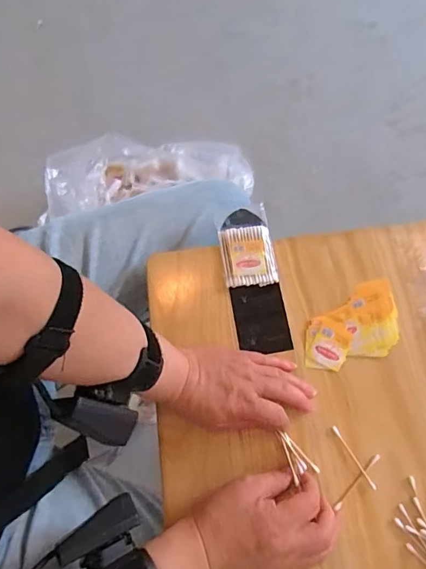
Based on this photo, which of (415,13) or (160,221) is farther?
(415,13)

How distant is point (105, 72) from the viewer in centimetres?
131.4

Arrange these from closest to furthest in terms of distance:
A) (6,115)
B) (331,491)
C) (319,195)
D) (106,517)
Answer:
(106,517), (331,491), (319,195), (6,115)

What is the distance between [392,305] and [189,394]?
25.2cm

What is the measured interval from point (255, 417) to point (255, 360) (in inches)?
2.36

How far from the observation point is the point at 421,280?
0.499 m

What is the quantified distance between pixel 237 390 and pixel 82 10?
1.165 meters

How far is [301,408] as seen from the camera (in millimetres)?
468

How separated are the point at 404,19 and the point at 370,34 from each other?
0.110m

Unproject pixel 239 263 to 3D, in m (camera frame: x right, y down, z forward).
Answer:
(0.032, -0.026, 0.511)

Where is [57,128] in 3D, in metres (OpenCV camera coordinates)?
(-0.468, -0.473, 1.319)

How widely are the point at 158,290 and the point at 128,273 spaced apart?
4.8 cm

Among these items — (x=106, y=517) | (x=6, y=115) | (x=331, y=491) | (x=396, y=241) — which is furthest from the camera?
(x=6, y=115)

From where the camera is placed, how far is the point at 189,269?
0.520 meters

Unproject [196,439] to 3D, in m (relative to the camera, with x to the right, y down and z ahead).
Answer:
(-0.016, 0.164, 0.473)

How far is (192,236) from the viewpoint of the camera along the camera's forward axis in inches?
22.13

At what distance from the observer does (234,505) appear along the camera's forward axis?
0.413 metres

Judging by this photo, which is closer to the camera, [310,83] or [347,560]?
[347,560]

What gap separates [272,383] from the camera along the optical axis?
17.77 inches

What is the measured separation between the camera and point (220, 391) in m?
0.436

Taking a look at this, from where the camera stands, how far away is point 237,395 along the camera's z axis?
17.19 inches

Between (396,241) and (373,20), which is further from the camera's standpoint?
(373,20)

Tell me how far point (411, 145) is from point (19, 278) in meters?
1.114
